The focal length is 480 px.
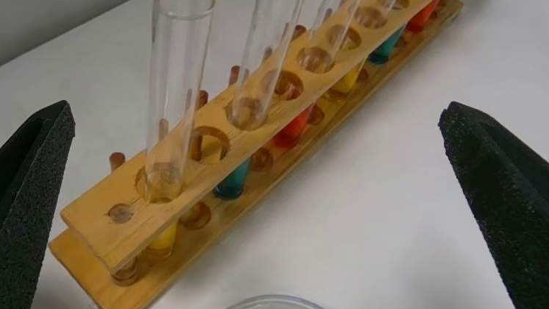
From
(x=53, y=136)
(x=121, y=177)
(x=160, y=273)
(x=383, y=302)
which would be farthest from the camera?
(x=383, y=302)

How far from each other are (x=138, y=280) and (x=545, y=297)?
0.215 m

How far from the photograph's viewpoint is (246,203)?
0.302m

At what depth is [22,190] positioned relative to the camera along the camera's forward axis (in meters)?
0.084

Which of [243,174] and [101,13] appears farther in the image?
[101,13]

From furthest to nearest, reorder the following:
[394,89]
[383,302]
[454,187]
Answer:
[394,89] → [454,187] → [383,302]

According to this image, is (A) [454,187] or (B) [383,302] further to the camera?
(A) [454,187]

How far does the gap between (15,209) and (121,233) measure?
11.9 centimetres

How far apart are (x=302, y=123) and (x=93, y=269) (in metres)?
0.152

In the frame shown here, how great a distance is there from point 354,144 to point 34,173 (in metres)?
0.290

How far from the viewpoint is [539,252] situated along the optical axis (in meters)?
0.090

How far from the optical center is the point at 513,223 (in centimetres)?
9.8

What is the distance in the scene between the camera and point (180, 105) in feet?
0.548

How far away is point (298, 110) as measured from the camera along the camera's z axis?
0.256m

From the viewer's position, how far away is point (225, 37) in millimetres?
404

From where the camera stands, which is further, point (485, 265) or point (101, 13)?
point (101, 13)

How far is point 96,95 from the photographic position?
13.57 inches

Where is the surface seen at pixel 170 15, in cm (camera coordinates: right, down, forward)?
(-3.1, -4.1, 13.6)

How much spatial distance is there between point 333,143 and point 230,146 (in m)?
0.139

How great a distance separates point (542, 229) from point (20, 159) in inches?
3.90

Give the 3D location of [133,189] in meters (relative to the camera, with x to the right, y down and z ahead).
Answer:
(-0.063, 0.016, 0.208)

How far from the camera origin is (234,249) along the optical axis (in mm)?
296

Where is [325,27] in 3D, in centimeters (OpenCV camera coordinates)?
(2.8, -7.1, 26.7)
